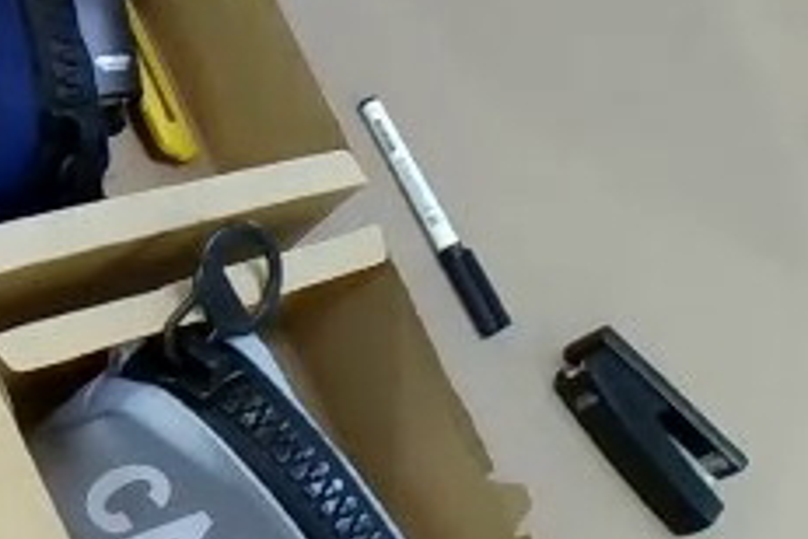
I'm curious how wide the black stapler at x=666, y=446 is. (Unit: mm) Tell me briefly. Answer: Best guess: 52mm.
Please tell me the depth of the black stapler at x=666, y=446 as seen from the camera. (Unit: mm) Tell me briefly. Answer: Around 660mm.
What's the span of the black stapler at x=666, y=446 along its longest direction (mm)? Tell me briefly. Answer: close to 120mm
